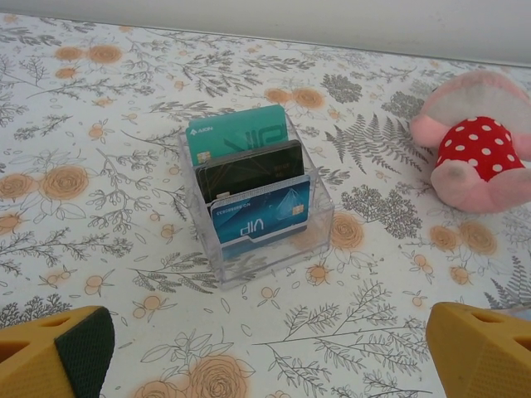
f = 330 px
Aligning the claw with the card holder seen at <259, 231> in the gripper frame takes 0.6cm left and 7.0cm down.
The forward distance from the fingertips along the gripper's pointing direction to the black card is 17.9cm.
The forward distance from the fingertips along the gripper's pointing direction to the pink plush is 28.6cm.
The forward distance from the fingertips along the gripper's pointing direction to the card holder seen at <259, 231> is 16.6cm.
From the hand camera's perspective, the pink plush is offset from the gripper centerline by 0.3cm up.
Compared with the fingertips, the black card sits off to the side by 1.7cm left.
